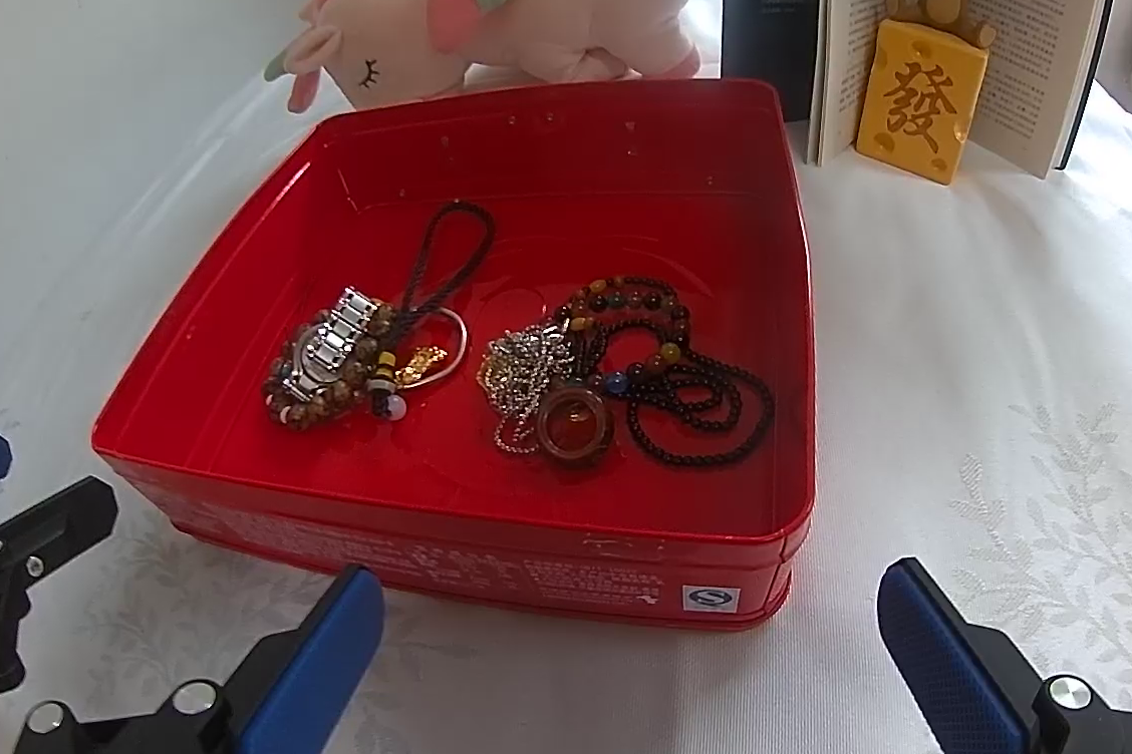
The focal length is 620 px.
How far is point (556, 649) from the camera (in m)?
0.18
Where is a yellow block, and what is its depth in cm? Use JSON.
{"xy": [922, 108], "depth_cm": 30.0}
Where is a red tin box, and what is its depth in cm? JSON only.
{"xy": [451, 549], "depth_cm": 15.4}
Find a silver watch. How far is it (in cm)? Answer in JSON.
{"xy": [330, 339], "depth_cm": 24.4}
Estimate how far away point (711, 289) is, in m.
0.27
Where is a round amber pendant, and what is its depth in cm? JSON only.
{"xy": [568, 429], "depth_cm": 22.3}
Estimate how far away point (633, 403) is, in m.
0.23
